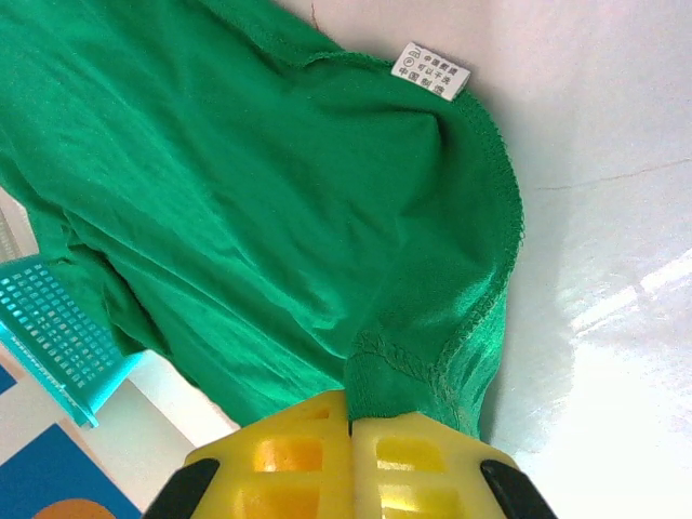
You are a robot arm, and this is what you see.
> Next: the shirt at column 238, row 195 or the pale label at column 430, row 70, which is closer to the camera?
pale label
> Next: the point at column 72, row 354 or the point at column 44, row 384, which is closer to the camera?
point at column 72, row 354
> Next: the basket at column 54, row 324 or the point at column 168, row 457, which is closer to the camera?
basket at column 54, row 324
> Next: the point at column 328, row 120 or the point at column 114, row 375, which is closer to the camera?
point at column 328, row 120
